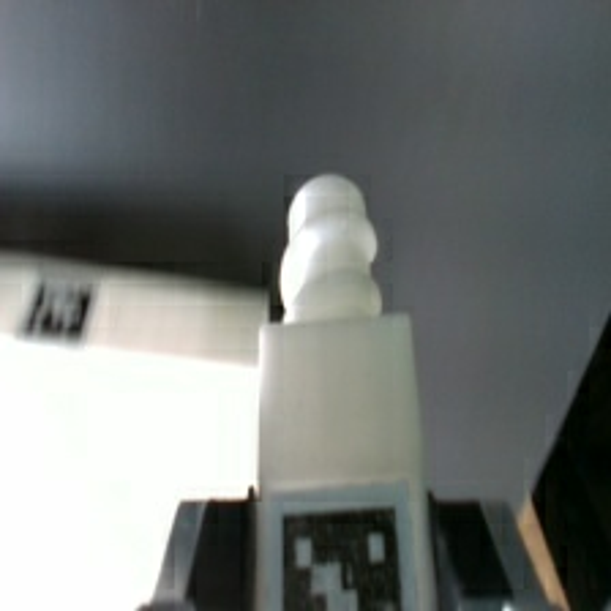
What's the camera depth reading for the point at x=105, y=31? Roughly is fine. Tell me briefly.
0.15 metres from the camera.

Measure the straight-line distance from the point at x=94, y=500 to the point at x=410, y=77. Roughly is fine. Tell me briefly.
Roughly 0.20 metres.

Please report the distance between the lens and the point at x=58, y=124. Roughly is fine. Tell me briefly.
0.16 metres from the camera.

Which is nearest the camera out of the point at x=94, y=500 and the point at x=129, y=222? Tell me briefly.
Should be the point at x=129, y=222.

